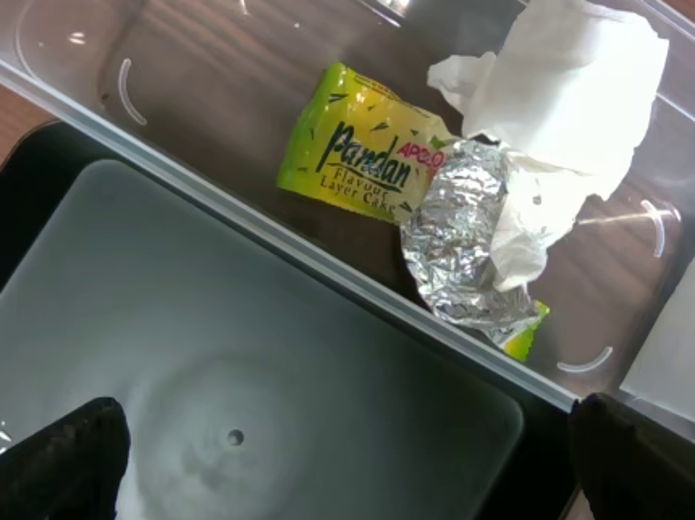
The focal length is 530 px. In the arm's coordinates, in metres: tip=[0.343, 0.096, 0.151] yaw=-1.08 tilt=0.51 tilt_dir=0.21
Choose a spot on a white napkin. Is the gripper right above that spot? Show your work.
White napkin: pixel (553, 97)
Going straight down, the gripper lands at: (297, 320)
Error right in the picture ≈ 0.091 m
Error up in the picture ≈ 0.092 m
Picture right, in the arm's axes = (cos(yaw), sin(yaw)) = (cos(-1.08), sin(-1.08)) = (0.471, -0.882)
Picture up, in the arm's axes = (-sin(yaw), cos(yaw)) = (0.882, 0.471)
Move = error right × picture right + error up × picture up = 0.091 × (0.471, -0.882) + 0.092 × (0.882, 0.471) = (0.124, -0.037) m
New position = tip + move = (0.343, 0.096) + (0.124, -0.037) = (0.467, 0.059) m
Length of the move = √(0.124² + (-0.037)²) = 0.129 m
Lined up (within 0.02 m)? 0.129 ≥ 0.02, so no
